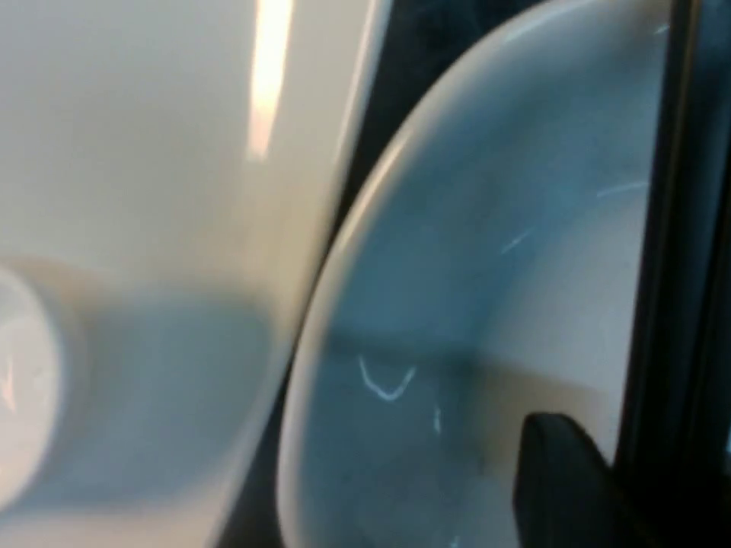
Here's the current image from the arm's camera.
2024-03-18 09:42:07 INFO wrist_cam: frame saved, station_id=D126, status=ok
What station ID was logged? D126
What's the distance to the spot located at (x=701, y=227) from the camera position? roughly 7.5 centimetres
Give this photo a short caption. Close-up of glossy pale dishware
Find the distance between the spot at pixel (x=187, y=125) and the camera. roughly 12.8 centimetres
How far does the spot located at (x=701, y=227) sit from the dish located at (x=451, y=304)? roughly 5.1 centimetres
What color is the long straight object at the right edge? It is black.
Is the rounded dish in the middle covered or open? It is open, with its inside showing.
